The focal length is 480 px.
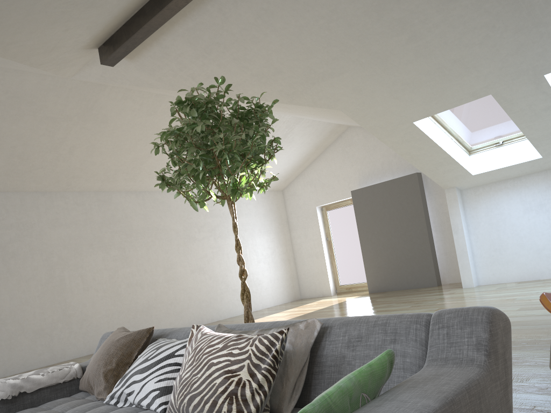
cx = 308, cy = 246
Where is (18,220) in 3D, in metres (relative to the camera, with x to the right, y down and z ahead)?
(-4.53, -0.40, 7.45)

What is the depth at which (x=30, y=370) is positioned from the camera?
727 centimetres

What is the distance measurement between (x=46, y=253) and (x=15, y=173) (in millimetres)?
1332

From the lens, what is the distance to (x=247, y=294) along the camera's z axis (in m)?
2.76

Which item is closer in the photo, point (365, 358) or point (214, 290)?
point (365, 358)

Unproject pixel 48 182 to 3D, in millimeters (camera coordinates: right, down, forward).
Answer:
(-4161, -1018, 7648)

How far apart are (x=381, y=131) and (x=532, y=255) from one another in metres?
3.18

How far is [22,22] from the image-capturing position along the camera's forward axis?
153 inches

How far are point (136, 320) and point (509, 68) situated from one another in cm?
714

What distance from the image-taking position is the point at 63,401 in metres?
2.51

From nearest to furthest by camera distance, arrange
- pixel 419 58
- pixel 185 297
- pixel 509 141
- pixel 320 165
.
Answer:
pixel 419 58 → pixel 509 141 → pixel 185 297 → pixel 320 165

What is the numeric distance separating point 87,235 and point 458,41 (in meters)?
6.58

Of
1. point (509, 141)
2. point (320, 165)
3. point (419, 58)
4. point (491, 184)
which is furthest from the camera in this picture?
point (320, 165)

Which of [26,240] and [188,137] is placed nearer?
[188,137]

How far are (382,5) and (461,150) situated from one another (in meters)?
3.44

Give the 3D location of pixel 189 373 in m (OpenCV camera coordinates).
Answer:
(-0.42, 0.45, 1.70)

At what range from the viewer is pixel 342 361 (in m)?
1.68

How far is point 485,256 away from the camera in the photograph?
8.01 m

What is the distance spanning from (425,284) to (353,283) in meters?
2.18

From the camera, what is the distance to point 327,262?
11.4 meters

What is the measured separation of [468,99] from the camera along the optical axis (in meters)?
5.77

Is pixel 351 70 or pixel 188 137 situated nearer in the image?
pixel 188 137

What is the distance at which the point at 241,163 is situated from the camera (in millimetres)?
2725
